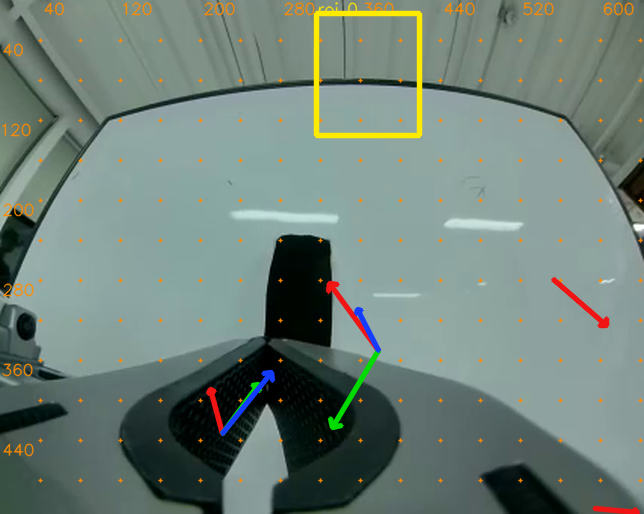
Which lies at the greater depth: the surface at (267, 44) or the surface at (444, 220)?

The surface at (267, 44).

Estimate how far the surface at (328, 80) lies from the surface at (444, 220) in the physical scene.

33.8 cm.

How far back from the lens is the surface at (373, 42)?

102.2 cm.

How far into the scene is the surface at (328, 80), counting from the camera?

36.7 cm.

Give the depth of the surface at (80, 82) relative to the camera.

73.0 cm.

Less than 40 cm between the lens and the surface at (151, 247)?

Yes.

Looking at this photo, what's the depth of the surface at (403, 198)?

26.3 cm.

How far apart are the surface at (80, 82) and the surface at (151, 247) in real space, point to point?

194.5 cm.

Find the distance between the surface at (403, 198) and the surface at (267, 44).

139.2 cm.

